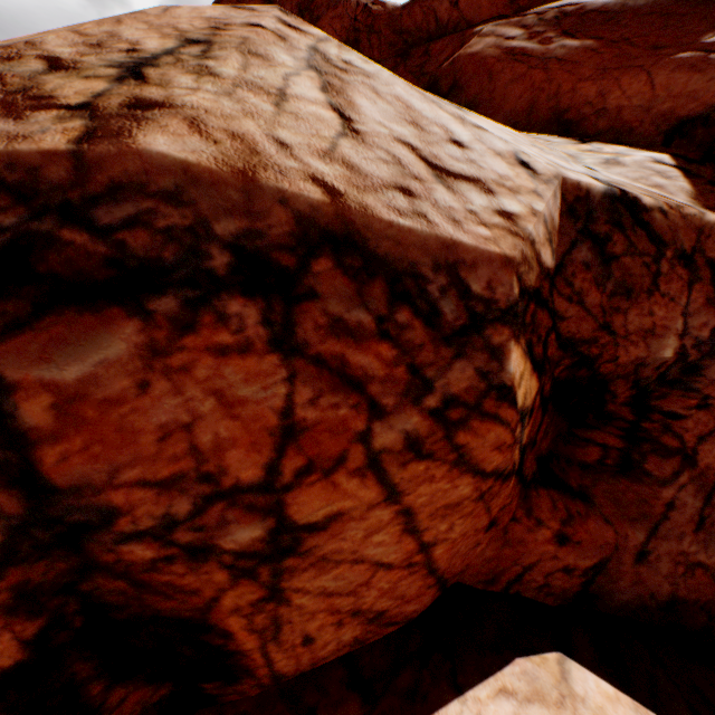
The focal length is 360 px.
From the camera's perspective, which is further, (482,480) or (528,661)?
(528,661)

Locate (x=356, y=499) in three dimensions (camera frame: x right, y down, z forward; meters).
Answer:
(0.00, 1.18, 2.96)

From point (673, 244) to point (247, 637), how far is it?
7.03 m

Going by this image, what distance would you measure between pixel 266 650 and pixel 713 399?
20.6 feet

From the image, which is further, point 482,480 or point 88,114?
point 482,480

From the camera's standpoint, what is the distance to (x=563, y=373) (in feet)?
15.0

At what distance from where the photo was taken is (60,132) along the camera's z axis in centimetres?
242

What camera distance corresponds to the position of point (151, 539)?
260cm

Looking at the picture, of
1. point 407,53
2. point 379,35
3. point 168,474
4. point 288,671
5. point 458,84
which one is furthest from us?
point 379,35

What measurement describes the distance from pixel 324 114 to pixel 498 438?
11.3 feet

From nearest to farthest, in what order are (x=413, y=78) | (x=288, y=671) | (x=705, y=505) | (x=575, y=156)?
(x=288, y=671), (x=705, y=505), (x=575, y=156), (x=413, y=78)

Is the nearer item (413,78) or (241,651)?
(241,651)

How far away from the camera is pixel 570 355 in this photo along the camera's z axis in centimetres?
444

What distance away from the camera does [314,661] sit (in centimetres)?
374

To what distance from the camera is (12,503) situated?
7.61ft

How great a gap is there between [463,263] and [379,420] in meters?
1.56

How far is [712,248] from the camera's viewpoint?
5.22m

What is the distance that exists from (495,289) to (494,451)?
149 centimetres

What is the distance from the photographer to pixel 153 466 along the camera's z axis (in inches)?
99.0

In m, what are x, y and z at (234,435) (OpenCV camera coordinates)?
(-0.91, 0.58, 2.65)

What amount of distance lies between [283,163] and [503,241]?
6.82 feet

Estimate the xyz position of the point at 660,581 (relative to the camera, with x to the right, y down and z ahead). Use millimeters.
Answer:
(3838, 2834, 4523)

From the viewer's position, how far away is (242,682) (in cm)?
354
